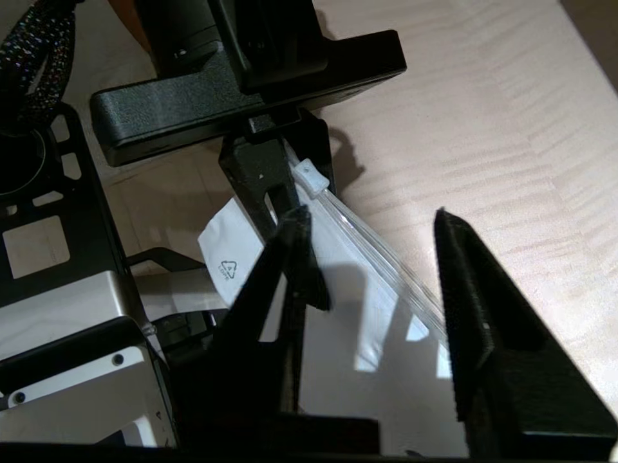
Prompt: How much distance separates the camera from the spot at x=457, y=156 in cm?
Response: approx. 28.9 cm

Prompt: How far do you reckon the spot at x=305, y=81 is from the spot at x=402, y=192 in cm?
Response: approx. 13.9 cm

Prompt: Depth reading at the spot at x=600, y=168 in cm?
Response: approx. 27.8 cm

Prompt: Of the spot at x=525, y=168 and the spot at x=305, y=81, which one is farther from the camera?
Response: the spot at x=525, y=168

